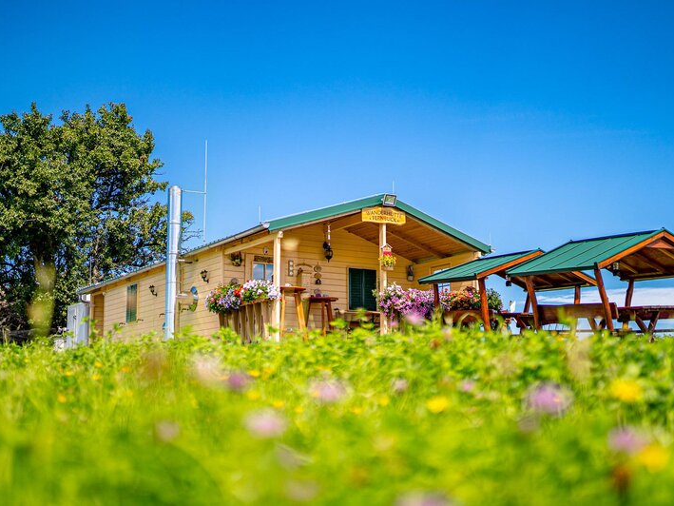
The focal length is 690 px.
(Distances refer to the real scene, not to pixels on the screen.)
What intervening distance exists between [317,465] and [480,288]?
10.7 metres

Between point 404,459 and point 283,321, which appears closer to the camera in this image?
point 404,459

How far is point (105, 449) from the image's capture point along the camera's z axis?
250 centimetres

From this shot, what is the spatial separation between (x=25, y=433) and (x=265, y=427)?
1.10 m

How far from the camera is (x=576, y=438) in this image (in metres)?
2.19

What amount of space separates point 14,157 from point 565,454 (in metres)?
28.2

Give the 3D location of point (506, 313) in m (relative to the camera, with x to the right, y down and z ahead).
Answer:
(3.22, 1.15, 13.18)

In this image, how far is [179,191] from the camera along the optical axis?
17.2 metres

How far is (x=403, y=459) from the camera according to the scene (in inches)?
85.2

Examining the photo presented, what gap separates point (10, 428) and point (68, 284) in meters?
27.0

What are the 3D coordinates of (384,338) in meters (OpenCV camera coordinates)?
(0.40, 0.71, 5.76)

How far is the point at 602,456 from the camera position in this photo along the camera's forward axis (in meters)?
2.25

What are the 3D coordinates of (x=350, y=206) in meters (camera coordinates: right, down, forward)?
(0.29, -1.02, 15.31)

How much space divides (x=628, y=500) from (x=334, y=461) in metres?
0.88

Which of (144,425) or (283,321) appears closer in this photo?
(144,425)

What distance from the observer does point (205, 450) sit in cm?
238

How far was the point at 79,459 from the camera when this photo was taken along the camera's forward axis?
2.49 m

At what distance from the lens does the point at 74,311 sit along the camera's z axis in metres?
24.0

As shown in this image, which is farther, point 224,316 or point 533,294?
point 224,316

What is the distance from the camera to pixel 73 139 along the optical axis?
93.7ft

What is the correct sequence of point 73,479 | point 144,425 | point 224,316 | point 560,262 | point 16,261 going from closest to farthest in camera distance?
point 73,479 → point 144,425 → point 560,262 → point 224,316 → point 16,261

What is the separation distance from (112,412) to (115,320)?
2018cm

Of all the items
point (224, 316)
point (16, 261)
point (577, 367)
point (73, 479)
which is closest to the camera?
point (73, 479)
